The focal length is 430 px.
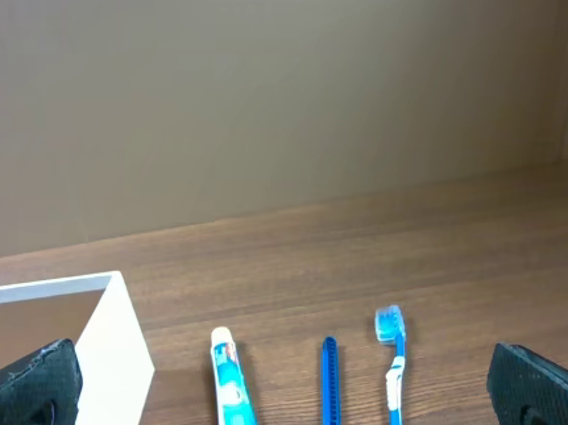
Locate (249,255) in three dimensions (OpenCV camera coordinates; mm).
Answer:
(-41, 53, 526)

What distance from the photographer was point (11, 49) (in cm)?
49.6

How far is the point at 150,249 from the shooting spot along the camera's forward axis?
1.896ft

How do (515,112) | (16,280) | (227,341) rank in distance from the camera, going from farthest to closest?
1. (515,112)
2. (16,280)
3. (227,341)

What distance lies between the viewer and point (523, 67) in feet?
1.976

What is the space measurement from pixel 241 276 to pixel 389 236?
0.187 metres

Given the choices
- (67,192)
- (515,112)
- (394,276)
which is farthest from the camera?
(515,112)

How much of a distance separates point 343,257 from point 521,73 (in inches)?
15.39

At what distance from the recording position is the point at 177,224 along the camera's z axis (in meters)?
0.628

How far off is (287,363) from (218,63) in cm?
37.3

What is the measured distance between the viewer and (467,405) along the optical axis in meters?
0.297

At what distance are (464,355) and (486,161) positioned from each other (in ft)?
1.365

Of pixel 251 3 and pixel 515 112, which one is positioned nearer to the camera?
pixel 251 3

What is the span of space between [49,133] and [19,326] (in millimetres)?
299

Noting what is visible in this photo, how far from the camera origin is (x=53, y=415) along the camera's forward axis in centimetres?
8.6

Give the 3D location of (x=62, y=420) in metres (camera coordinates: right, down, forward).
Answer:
(-0.045, 0.043, 0.089)

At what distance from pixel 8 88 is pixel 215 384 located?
432 mm

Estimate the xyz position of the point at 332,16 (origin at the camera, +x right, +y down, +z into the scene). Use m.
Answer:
(0.062, -0.249, 0.535)

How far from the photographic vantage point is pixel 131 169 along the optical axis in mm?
582

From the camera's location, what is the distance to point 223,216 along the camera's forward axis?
2.079 feet

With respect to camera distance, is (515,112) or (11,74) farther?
(515,112)

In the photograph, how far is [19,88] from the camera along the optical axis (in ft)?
1.695

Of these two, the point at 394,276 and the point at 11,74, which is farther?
the point at 11,74
